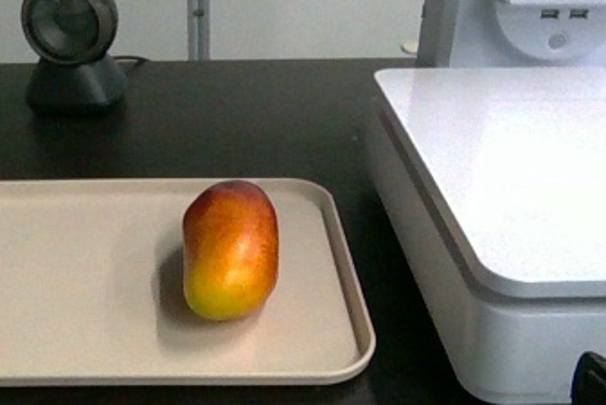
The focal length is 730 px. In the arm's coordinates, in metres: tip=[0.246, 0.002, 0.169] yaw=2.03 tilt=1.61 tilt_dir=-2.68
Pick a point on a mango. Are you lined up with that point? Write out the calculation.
Mango: pixel (232, 249)
Spot straight below the gripper: below the picture
Gap right in the picture: about 0.004 m
Gap up in the picture: about 0.284 m
Picture right, in the arm's axes = (cos(yaw), sin(yaw)) = (cos(2.03), sin(2.03)) = (-0.443, 0.896)
Picture up, in the arm's axes = (-sin(yaw), cos(yaw)) = (-0.896, -0.443)
Move = gap right * picture right + gap up * picture up = 0.004 * (-0.443, 0.896) + 0.284 * (-0.896, -0.443) = (-0.256, -0.122) m
Goal = tip + move = (0.246, 0.002) + (-0.256, -0.122) = (-0.010, -0.120) m
Length of the move = sqrt((-0.256)^2 + (-0.122)^2) = 0.284 m
Lined up (within 0.02 m)? 0.284 >= 0.02, so no
